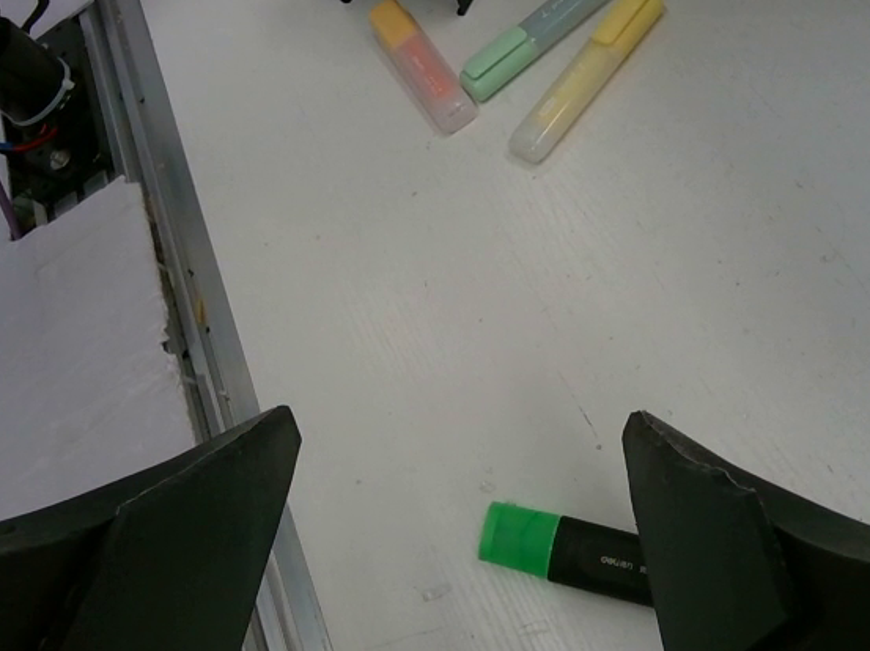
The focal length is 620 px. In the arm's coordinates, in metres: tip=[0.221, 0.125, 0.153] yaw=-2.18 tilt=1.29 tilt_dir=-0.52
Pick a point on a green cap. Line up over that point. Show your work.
Green cap: pixel (518, 536)
Where the gripper would land: (563, 510)
Offset right in the image ≈ -0.017 m
Offset up in the image ≈ -0.013 m
Image right, in the arm's axes = (cos(yaw), sin(yaw)) = (cos(-2.18), sin(-2.18)) = (-0.572, -0.820)
Image up, in the arm's axes = (-sin(yaw), cos(yaw)) = (0.820, -0.572)
Move = offset right * image right + offset up * image up = -0.017 * (-0.572, -0.820) + (-0.013) * (0.820, -0.572) = (-0.001, 0.021) m
Goal = tip + move = (0.221, 0.125) + (-0.001, 0.021) = (0.220, 0.146) m
Length of the move = sqrt((-0.001)^2 + 0.021^2) = 0.021 m
Lined up already (within 0.02 m)? 0.021 >= 0.02, so no
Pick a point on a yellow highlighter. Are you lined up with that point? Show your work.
Yellow highlighter: pixel (636, 10)
Where the gripper would land: (563, 510)
Offset right in the image ≈ 0.057 m
Offset up in the image ≈ 0.262 m
Image right, in the arm's axes = (cos(yaw), sin(yaw)) = (cos(-2.18), sin(-2.18)) = (-0.572, -0.820)
Image up, in the arm's axes = (-sin(yaw), cos(yaw)) = (0.820, -0.572)
Move = offset right * image right + offset up * image up = 0.057 * (-0.572, -0.820) + 0.262 * (0.820, -0.572) = (0.182, -0.197) m
Goal = tip + move = (0.221, 0.125) + (0.182, -0.197) = (0.403, -0.072) m
Length of the move = sqrt(0.182^2 + (-0.197)^2) = 0.268 m
Lined up (within 0.02 m)? 0.268 >= 0.02, so no
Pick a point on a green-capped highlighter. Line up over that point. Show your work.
Green-capped highlighter: pixel (573, 3)
Where the gripper would land: (563, 510)
Offset right in the image ≈ 0.023 m
Offset up in the image ≈ 0.289 m
Image right, in the arm's axes = (cos(yaw), sin(yaw)) = (cos(-2.18), sin(-2.18)) = (-0.572, -0.820)
Image up, in the arm's axes = (-sin(yaw), cos(yaw)) = (0.820, -0.572)
Move = offset right * image right + offset up * image up = 0.023 * (-0.572, -0.820) + 0.289 * (0.820, -0.572) = (0.224, -0.184) m
Goal = tip + move = (0.221, 0.125) + (0.224, -0.184) = (0.445, -0.059) m
Length of the move = sqrt(0.224^2 + (-0.184)^2) = 0.290 m
Lined up already (within 0.02 m)? 0.290 >= 0.02, so no
